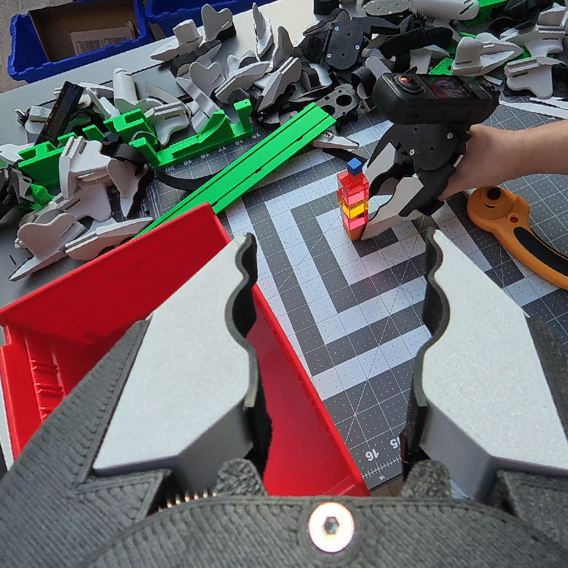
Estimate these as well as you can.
depth from camera for the surface at 58,372
(in millimetres) 397 millimetres
What is the distance between the camera and the surface at 12,75? (in millimetres) 1536 millimetres
Give the depth of the surface at 544,26 relative to the camera. (in millimetres) 469 millimetres
How far off is the surface at 39,383 from whoever took this picture? (in millimetres) 369 millimetres
How far off is the surface at 497,461 from whoever took this picture? (in millimetres) 58 millimetres
